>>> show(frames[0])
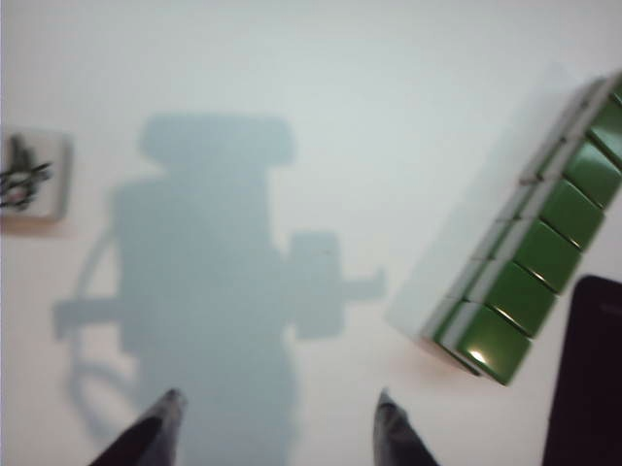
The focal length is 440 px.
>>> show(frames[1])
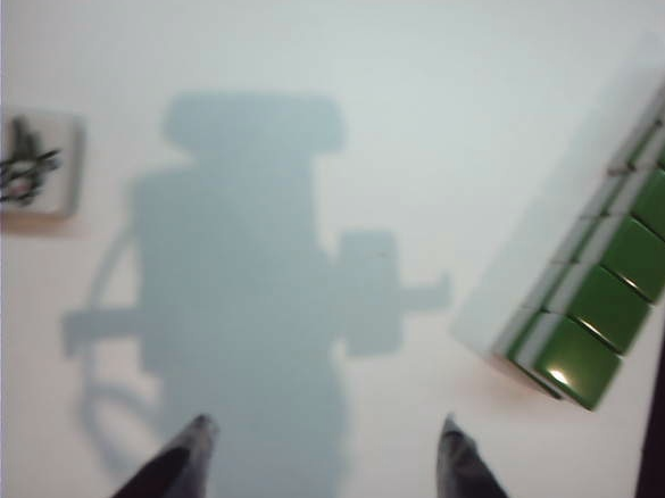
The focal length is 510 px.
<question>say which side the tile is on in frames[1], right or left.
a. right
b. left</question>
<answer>a. right</answer>
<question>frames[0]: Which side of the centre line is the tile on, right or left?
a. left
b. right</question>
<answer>b. right</answer>
